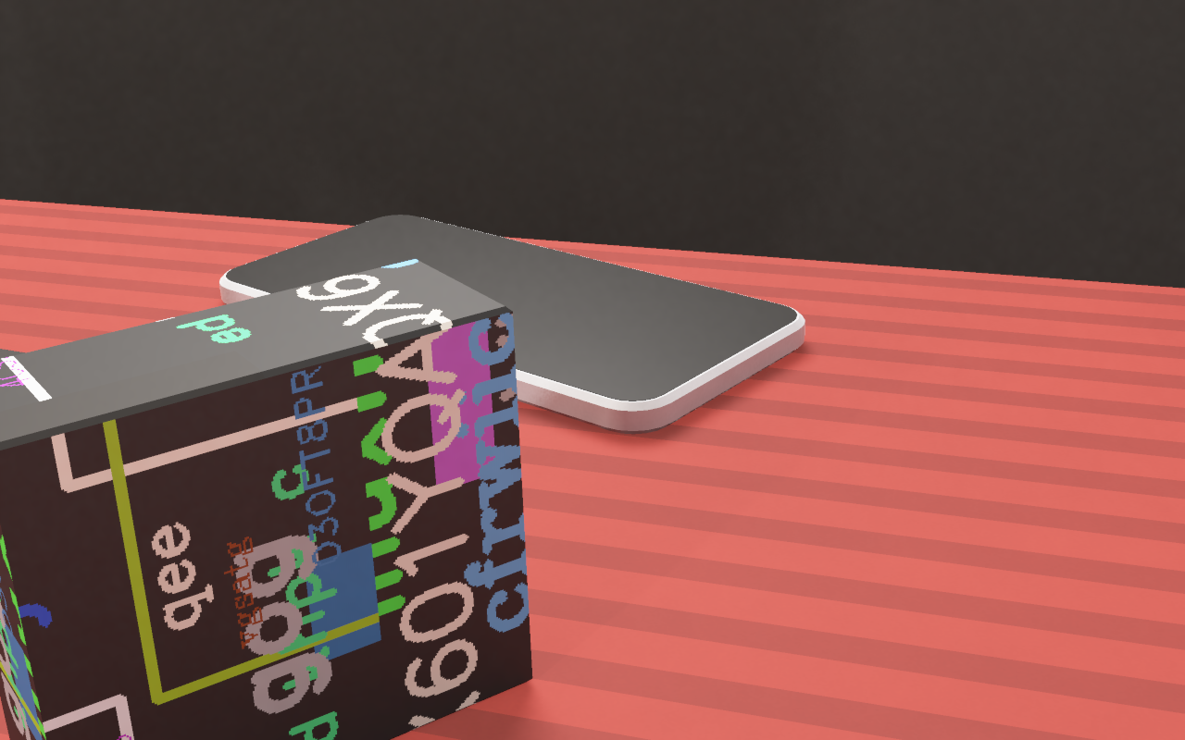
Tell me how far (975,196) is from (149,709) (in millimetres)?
627

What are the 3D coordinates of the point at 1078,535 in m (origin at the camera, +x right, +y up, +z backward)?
(0.096, -0.033, -0.297)

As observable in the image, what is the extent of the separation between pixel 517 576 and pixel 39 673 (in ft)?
0.25

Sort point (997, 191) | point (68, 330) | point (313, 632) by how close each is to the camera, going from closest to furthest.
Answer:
point (313, 632) < point (68, 330) < point (997, 191)

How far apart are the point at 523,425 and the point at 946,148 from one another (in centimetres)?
47.5

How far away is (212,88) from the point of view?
0.88 m

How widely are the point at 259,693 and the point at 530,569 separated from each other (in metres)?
0.08

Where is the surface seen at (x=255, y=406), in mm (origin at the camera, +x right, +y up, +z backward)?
(-47, -5, -209)

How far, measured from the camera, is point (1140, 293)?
0.42m

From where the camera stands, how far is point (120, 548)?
0.670ft

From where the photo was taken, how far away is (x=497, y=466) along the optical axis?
0.24 meters

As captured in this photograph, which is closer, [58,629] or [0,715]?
[58,629]

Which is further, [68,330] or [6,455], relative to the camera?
[68,330]

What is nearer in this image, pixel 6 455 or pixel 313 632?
pixel 6 455

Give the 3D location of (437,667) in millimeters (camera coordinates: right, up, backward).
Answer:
(-25, -48, -243)

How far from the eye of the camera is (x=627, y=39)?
79.3 cm

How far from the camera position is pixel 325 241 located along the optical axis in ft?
1.48

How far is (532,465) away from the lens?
0.33 meters

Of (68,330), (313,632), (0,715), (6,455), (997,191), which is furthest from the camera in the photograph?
(997,191)

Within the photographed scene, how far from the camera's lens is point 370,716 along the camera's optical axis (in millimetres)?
238

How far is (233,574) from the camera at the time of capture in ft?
0.71

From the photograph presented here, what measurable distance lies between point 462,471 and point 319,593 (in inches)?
1.12

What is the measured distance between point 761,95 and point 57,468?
62.7cm
